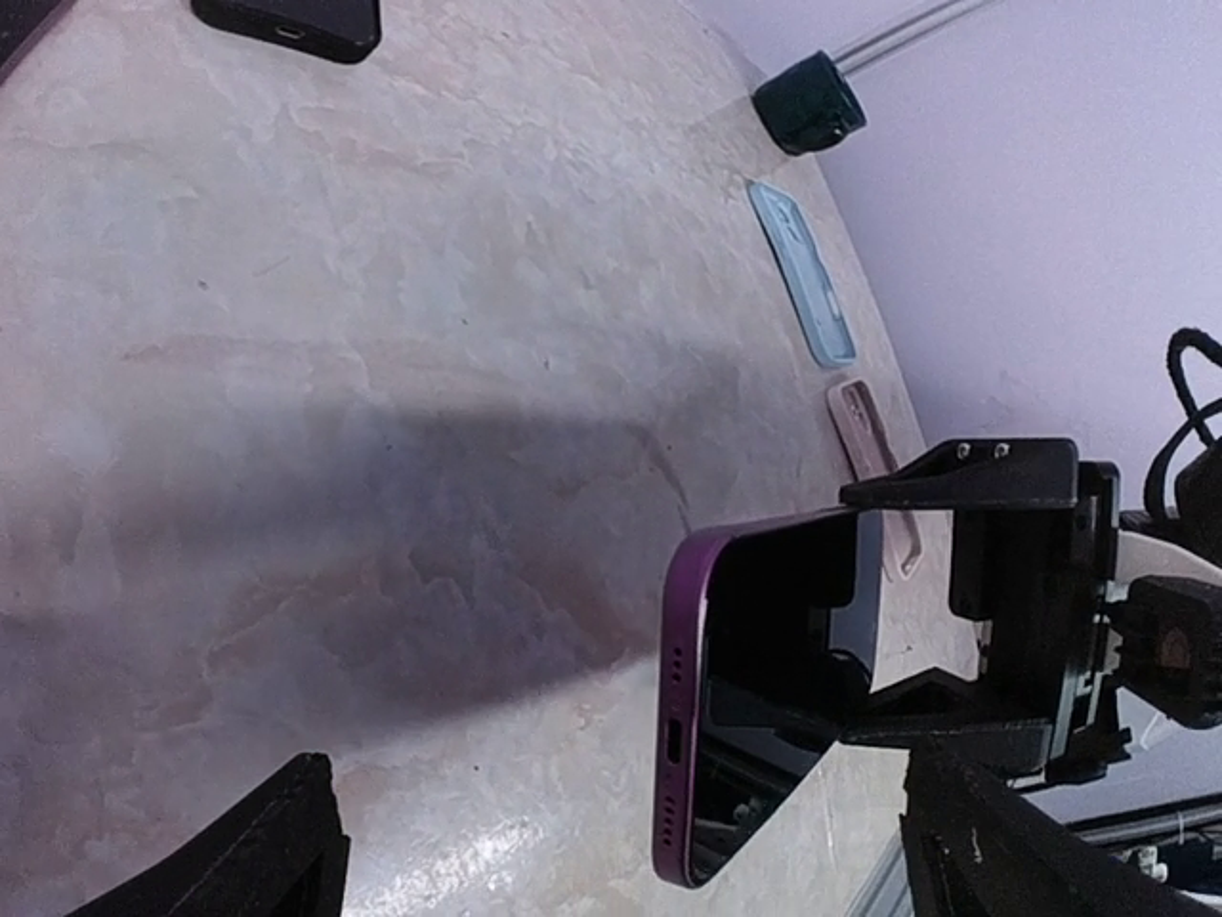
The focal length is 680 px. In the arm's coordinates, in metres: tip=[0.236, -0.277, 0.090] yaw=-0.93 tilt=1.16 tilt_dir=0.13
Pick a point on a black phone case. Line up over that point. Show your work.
Black phone case: at (337, 29)
Where the gripper would land: (363, 778)
Gap right in the image ≈ -0.067 m
Gap up in the image ≈ 0.226 m
Image right, in the arm's axes = (cos(yaw), sin(yaw)) = (cos(-0.93), sin(-0.93)) = (0.598, -0.802)
Image up, in the arm's axes = (-sin(yaw), cos(yaw)) = (0.802, 0.598)
Move = gap right · image right + gap up · image up = -0.067 · (0.598, -0.802) + 0.226 · (0.802, 0.598) = (0.141, 0.189) m
Target = tip + move = (0.236, -0.277) + (0.141, 0.189) = (0.377, -0.088) m
Length of the move = √(0.141² + 0.189²) = 0.236 m
Lined up before moving (within 0.02 m)? 0.236 ≥ 0.02, so no
